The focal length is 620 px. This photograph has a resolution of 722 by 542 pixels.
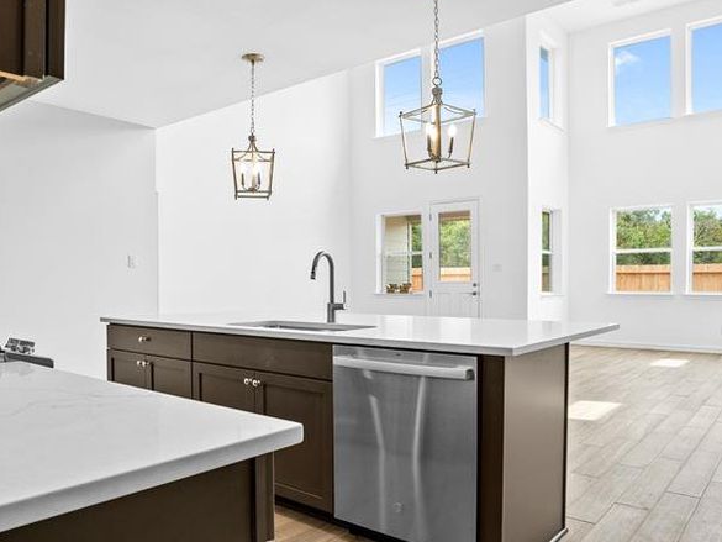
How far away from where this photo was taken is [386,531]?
231 cm

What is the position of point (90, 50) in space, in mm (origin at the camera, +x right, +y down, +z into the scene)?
(-1610, -1308, 3653)

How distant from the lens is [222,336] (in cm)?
283

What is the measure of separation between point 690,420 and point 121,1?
4.51 meters

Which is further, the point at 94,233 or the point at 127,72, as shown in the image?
the point at 94,233

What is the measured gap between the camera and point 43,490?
62 cm

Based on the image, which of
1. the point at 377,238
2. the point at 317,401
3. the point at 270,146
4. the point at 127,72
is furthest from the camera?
the point at 377,238

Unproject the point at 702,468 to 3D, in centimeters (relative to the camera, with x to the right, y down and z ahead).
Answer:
(186, 108, 342)

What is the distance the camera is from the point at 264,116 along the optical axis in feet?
25.1

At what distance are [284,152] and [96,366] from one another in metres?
4.01

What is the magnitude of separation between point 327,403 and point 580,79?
8.16 meters

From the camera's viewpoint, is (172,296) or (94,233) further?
(172,296)

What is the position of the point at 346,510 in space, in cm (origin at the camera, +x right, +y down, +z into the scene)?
(-6, 96, 243)

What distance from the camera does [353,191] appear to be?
371 inches

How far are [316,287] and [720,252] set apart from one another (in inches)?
206

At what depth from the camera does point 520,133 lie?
26.0 ft

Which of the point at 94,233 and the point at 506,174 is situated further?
the point at 506,174

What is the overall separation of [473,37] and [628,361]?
4582mm

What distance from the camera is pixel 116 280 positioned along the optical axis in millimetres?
5201

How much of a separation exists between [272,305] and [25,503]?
281 inches

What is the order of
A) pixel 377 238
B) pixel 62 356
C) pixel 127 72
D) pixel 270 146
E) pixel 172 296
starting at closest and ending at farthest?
pixel 127 72 → pixel 62 356 → pixel 172 296 → pixel 270 146 → pixel 377 238

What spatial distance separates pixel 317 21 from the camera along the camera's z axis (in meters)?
3.39

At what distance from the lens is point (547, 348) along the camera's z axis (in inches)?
90.9
